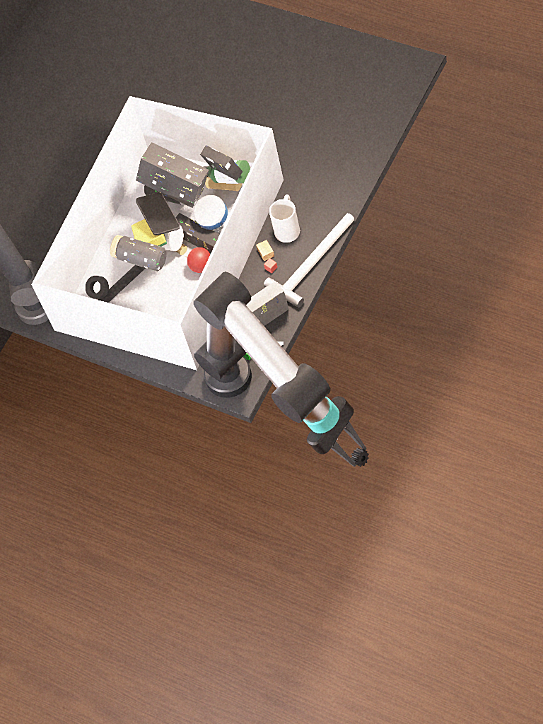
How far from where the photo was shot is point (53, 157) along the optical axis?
4360 mm

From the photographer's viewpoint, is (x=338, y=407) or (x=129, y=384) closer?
(x=338, y=407)

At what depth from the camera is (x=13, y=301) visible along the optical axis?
4001 millimetres

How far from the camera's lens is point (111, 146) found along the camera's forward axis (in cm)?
410.3

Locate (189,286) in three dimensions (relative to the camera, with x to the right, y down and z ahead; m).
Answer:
(-0.210, -0.192, 4.085)

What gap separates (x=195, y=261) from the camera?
4.052m

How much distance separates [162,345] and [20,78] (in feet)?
3.502

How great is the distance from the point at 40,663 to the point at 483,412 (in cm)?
149.4

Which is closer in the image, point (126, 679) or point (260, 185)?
point (260, 185)

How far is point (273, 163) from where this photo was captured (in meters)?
4.108

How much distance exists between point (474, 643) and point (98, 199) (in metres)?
1.597

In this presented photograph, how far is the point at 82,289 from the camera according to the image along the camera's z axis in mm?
4127

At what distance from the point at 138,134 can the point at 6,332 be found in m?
1.137

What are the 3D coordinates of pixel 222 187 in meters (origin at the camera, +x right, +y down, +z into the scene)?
(-0.128, -0.456, 4.182)

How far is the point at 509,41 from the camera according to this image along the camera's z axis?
547.0cm

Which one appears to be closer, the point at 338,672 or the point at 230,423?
the point at 338,672

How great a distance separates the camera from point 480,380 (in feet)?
15.881

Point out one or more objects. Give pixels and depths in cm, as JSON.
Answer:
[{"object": "mug", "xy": [284, 220], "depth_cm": 403.0}, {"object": "can", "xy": [210, 212], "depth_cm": 407.9}]
